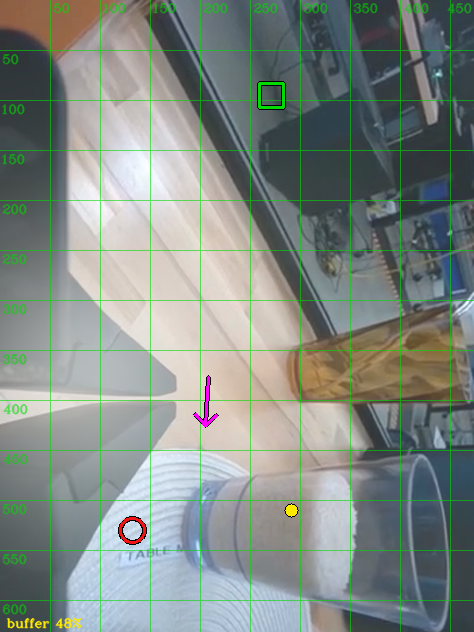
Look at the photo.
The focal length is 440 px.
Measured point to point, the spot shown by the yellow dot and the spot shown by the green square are 2920 millimeters apart.
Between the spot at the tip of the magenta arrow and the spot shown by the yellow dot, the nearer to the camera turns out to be the spot shown by the yellow dot.
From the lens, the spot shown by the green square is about 2768 millimeters away.
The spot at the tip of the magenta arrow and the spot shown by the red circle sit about 94 millimeters from each other.
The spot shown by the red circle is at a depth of 239 millimeters.
